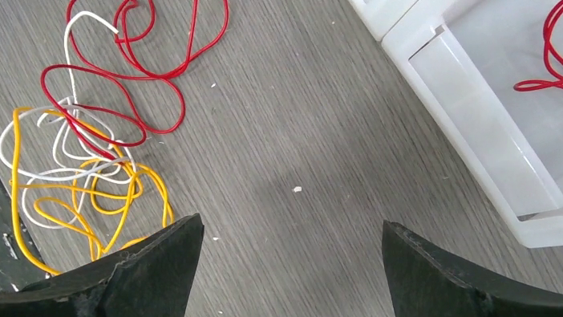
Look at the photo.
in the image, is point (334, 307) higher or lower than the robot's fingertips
Lower
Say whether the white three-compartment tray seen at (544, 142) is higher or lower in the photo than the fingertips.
Higher
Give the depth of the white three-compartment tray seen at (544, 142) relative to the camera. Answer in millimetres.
About 180 mm
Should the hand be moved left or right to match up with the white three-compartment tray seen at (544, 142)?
Right
